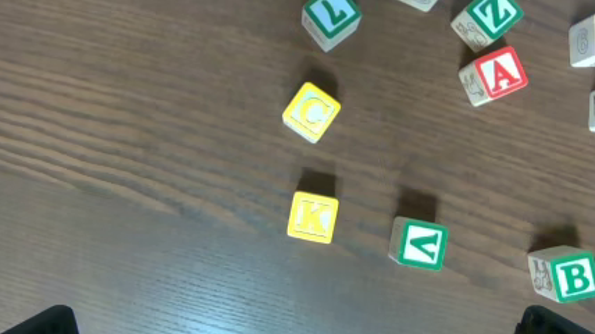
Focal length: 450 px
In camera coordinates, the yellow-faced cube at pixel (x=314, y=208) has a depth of 30.2 centimetres.
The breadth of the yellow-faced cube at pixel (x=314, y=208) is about 3.0 centimetres.
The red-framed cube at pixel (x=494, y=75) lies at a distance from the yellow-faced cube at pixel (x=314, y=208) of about 15.1 centimetres.
